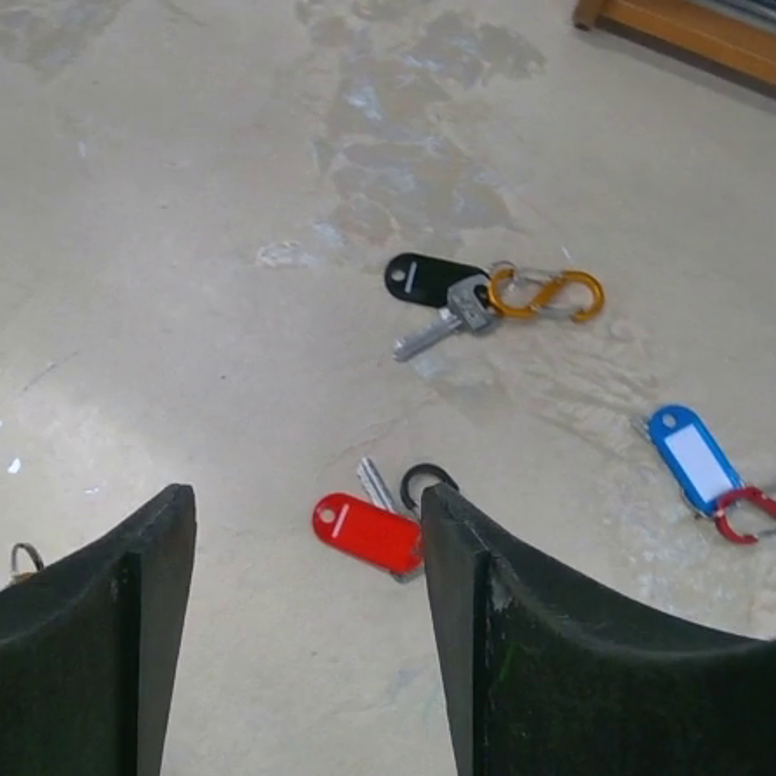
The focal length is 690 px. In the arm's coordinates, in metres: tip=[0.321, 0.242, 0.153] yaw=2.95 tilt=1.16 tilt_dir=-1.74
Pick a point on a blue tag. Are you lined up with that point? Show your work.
Blue tag: pixel (695, 458)
Going straight down, the gripper lands at: (332, 553)
Error right in the image ≈ 0.150 m
Error up in the image ≈ 0.036 m
Image right, in the arm's axes = (cos(yaw), sin(yaw)) = (cos(2.95), sin(2.95)) = (-0.982, 0.190)
Image up, in the arm's axes = (-sin(yaw), cos(yaw)) = (-0.190, -0.982)
Move = error right × image right + error up × image up = 0.150 × (-0.982, 0.190) + 0.036 × (-0.190, -0.982) = (-0.154, -0.007) m
Goal = tip + move = (0.321, 0.242) + (-0.154, -0.007) = (0.167, 0.235) m
Distance to move = √((-0.154)² + (-0.007)²) = 0.154 m
Lined up (within 0.02 m)? 0.154 ≥ 0.02, so no
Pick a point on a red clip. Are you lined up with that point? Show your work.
Red clip: pixel (775, 507)
Going straight down, the gripper lands at: (332, 553)
Error right in the image ≈ 0.177 m
Error up in the image ≈ 0.016 m
Image right, in the arm's axes = (cos(yaw), sin(yaw)) = (cos(2.95), sin(2.95)) = (-0.982, 0.190)
Image up, in the arm's axes = (-sin(yaw), cos(yaw)) = (-0.190, -0.982)
Move = error right × image right + error up × image up = 0.177 × (-0.982, 0.190) + 0.016 × (-0.190, -0.982) = (-0.177, 0.018) m
Goal = tip + move = (0.321, 0.242) + (-0.177, 0.018) = (0.144, 0.260) m
Distance to move = √((-0.177)² + 0.018²) = 0.178 m
Lined up (within 0.02 m)? 0.178 ≥ 0.02, so no
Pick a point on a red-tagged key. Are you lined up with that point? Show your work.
Red-tagged key: pixel (366, 531)
Going straight down, the gripper lands at: (332, 553)
Error right in the image ≈ 0.014 m
Error up in the image ≈ 0.009 m
Image right, in the arm's axes = (cos(yaw), sin(yaw)) = (cos(2.95), sin(2.95)) = (-0.982, 0.190)
Image up, in the arm's axes = (-sin(yaw), cos(yaw)) = (-0.190, -0.982)
Move = error right × image right + error up × image up = 0.014 × (-0.982, 0.190) + 0.009 × (-0.190, -0.982) = (-0.015, -0.006) m
Goal = tip + move = (0.321, 0.242) + (-0.015, -0.006) = (0.306, 0.236) m
Distance to move = √((-0.015)² + (-0.006)²) = 0.016 m
Lined up (within 0.02 m)? 0.016 < 0.02, so yes
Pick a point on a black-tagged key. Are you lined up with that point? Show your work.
Black-tagged key: pixel (446, 314)
Going straight down, the gripper lands at: (332, 553)
Error right in the image ≈ 0.051 m
Error up in the image ≈ 0.103 m
Image right, in the arm's axes = (cos(yaw), sin(yaw)) = (cos(2.95), sin(2.95)) = (-0.982, 0.190)
Image up, in the arm's axes = (-sin(yaw), cos(yaw)) = (-0.190, -0.982)
Move = error right × image right + error up × image up = 0.051 × (-0.982, 0.190) + 0.103 × (-0.190, -0.982) = (-0.070, -0.091) m
Goal = tip + move = (0.321, 0.242) + (-0.070, -0.091) = (0.251, 0.151) m
Distance to move = √((-0.070)² + (-0.091)²) = 0.115 m
Lined up (within 0.02 m)? 0.115 ≥ 0.02, so no
